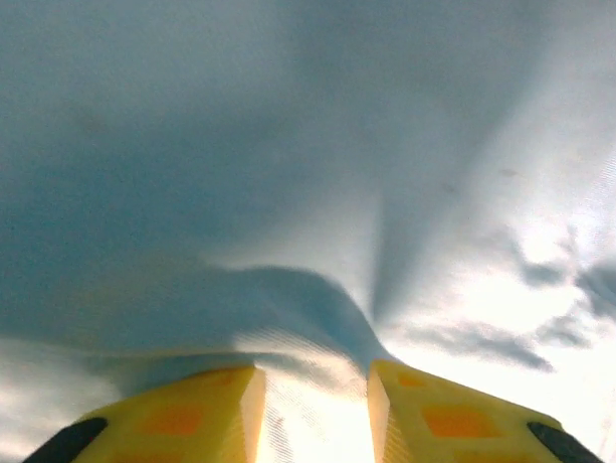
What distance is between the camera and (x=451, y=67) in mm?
81

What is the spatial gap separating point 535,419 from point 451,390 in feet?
0.046

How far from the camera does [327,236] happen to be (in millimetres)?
85

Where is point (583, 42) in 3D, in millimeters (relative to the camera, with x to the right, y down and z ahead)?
(67, -46, 95)

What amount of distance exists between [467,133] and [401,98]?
2.3 cm

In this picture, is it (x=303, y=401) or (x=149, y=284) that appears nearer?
(x=149, y=284)

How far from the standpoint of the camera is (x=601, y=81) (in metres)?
0.104

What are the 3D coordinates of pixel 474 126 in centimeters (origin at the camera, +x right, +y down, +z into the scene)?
(3.9, -2.4, 9.1)

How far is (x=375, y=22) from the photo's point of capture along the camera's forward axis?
0.069m

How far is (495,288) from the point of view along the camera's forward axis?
0.125 metres

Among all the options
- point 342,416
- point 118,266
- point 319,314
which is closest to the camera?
point 118,266

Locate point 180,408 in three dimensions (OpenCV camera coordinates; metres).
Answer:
(-0.022, 0.031, 0.068)

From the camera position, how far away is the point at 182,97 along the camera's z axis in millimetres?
61

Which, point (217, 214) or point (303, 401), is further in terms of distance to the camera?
point (303, 401)

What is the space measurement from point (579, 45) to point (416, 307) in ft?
0.254

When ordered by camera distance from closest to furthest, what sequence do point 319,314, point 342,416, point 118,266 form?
point 118,266 → point 319,314 → point 342,416

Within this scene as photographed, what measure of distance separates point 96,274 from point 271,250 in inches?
1.26

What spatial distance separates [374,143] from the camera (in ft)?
0.264

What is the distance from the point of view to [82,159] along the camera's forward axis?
0.058 m

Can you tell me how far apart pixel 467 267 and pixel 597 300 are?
0.097 metres

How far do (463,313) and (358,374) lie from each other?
0.041m

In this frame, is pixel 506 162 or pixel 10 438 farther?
pixel 506 162

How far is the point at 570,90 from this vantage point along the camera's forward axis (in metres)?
0.100
